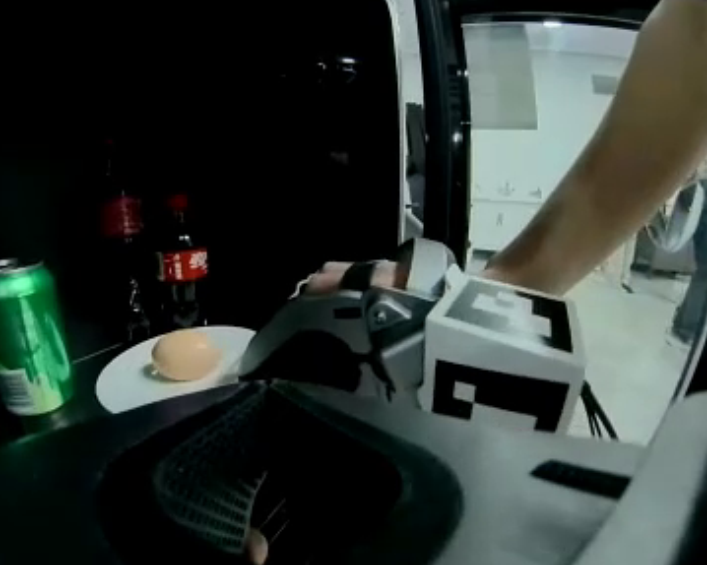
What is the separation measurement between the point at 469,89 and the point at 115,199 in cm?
39.5

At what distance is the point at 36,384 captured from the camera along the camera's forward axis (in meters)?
0.132

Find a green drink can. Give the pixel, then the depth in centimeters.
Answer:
[26,337], 12.4 centimeters

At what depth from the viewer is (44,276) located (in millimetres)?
139

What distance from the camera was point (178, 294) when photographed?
292 mm

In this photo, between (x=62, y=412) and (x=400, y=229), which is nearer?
(x=62, y=412)

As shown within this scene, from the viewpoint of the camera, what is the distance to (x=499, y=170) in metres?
4.091

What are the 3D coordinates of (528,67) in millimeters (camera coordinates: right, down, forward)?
(193, -206, 253)

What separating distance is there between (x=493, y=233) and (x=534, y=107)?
4.311 meters

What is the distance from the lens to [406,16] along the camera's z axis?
24.5cm

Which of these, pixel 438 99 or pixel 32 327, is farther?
pixel 438 99

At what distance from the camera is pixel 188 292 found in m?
0.297

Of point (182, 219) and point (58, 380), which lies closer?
point (58, 380)

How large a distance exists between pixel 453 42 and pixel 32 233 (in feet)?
1.547

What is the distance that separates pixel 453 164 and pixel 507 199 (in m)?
4.494

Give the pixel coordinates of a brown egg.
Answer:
[186,357]

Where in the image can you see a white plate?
(148, 378)

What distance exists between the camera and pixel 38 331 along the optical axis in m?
0.132

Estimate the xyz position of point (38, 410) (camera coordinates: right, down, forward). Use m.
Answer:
(-0.214, 0.106, 0.134)

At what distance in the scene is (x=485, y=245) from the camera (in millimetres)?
4211
